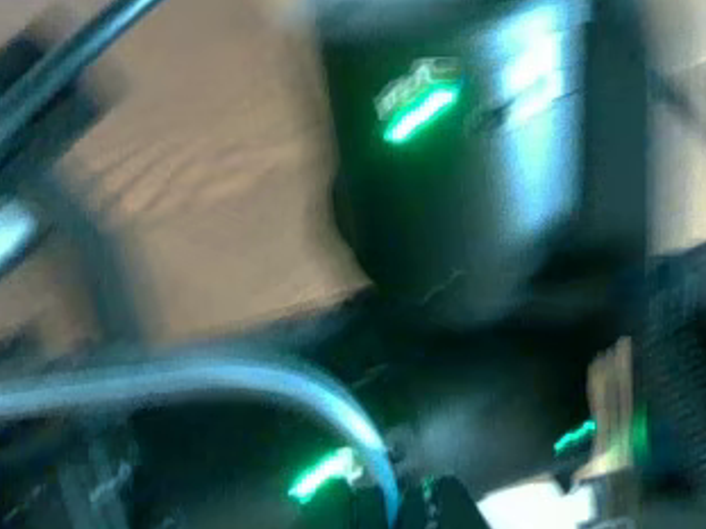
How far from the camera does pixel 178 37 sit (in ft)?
2.50

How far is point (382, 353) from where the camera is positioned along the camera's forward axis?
14.2 centimetres

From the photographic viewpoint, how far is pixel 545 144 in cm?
11.4

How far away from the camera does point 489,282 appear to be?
124 mm

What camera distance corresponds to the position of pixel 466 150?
11.2 cm

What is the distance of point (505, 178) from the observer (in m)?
0.11

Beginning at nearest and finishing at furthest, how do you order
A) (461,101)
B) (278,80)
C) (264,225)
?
(461,101)
(264,225)
(278,80)

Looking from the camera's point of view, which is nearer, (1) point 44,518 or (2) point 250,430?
(1) point 44,518

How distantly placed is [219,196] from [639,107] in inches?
25.63

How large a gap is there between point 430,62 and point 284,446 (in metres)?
0.08

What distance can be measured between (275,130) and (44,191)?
2.400 ft

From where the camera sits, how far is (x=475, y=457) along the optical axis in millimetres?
147

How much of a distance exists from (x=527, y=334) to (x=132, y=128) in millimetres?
586

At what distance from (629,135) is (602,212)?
0.044ft

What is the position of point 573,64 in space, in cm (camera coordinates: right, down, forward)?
(3.4, -3.1, 11.2)

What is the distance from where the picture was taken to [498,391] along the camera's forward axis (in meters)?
0.14

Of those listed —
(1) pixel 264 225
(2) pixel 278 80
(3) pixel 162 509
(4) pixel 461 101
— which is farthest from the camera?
(2) pixel 278 80

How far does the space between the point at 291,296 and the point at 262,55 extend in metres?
0.31

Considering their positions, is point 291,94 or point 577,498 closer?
point 577,498

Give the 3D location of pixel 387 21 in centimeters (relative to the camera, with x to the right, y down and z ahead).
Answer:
(0.6, -3.9, 11.8)

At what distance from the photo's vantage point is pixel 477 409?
14.5 cm

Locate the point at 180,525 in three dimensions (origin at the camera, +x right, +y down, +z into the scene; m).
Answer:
(-0.032, 0.049, 0.141)
